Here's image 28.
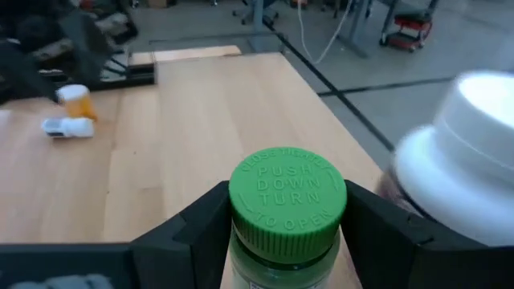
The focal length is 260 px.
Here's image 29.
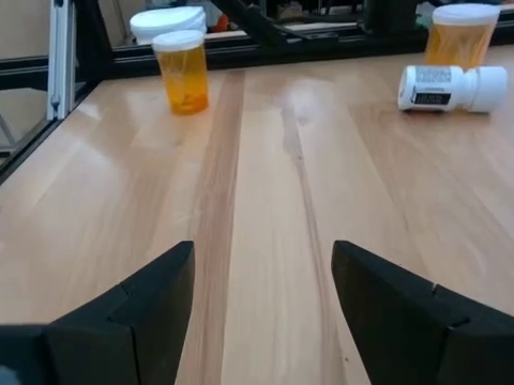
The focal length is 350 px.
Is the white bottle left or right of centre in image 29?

right

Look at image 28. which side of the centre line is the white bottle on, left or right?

left

